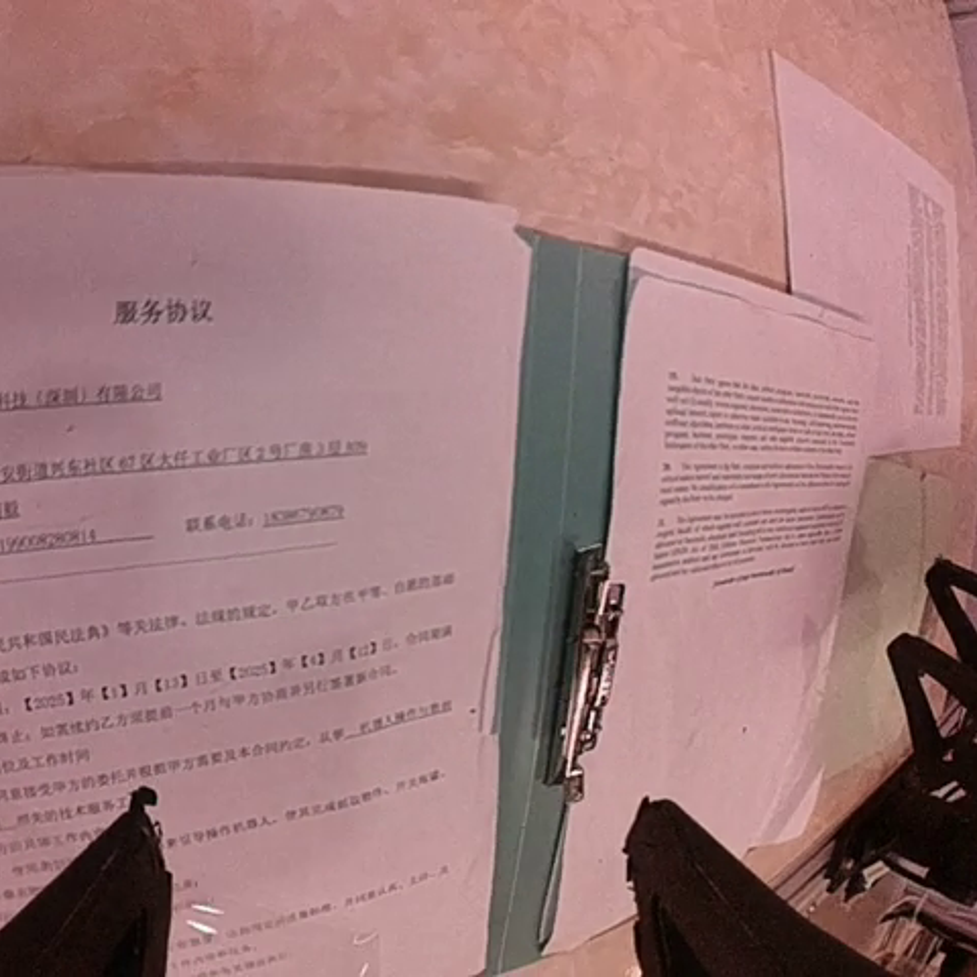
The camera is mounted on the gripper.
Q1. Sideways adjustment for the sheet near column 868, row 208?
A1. Right 28.3 cm

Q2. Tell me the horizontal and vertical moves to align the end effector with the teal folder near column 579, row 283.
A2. Right 6.5 cm, up 4.8 cm

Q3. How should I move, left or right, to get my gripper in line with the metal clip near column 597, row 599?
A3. Right

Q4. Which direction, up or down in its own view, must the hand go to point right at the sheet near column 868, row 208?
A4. Up

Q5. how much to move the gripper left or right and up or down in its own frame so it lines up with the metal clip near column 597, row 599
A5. Right 7.5 cm, down 6.0 cm

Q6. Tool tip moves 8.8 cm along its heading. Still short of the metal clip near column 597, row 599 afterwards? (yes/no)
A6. Yes

